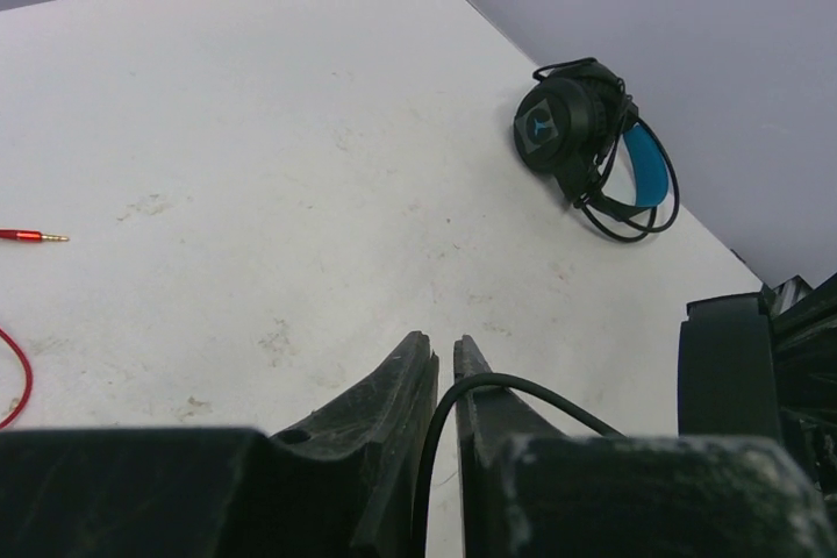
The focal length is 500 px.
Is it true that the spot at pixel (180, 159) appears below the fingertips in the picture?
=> No.
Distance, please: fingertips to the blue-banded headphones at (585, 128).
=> About 42.1 cm.
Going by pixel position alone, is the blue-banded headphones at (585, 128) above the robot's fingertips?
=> Yes.
